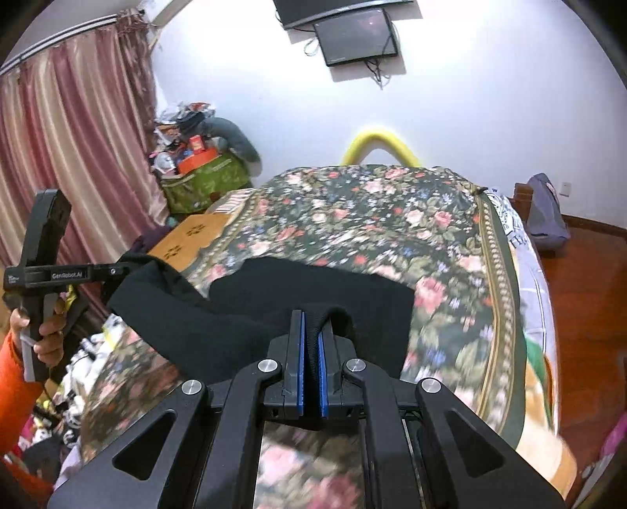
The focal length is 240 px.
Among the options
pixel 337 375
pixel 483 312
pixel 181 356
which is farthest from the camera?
pixel 483 312

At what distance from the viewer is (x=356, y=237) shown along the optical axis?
439 mm

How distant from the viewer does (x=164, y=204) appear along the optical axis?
1.699 meters

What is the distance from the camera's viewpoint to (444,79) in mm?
828

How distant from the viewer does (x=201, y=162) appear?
4.670 ft

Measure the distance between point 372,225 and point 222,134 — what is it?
141.1 cm

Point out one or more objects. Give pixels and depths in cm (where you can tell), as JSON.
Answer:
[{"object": "pink curtain", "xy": [74, 137]}, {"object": "black garment", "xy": [313, 289], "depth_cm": 32.8}, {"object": "yellow padded rail", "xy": [377, 135], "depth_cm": 121.1}, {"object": "green bag", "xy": [204, 183], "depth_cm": 146.1}]

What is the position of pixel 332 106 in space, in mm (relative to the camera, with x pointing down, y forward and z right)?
(-897, 1211, 155)

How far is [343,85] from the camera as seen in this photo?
43.12 inches

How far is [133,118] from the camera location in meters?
1.348

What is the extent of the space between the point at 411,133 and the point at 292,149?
78.8 cm

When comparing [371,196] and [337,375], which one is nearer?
[337,375]

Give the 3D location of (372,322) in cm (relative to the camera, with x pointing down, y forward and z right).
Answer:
(7.2, 26.7, 7.6)

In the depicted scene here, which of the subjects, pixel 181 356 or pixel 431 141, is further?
pixel 431 141

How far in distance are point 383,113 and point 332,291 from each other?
123.9 centimetres

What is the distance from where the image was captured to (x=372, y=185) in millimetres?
650

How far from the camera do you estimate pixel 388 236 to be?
42.1 centimetres

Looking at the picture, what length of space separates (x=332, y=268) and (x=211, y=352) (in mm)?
243
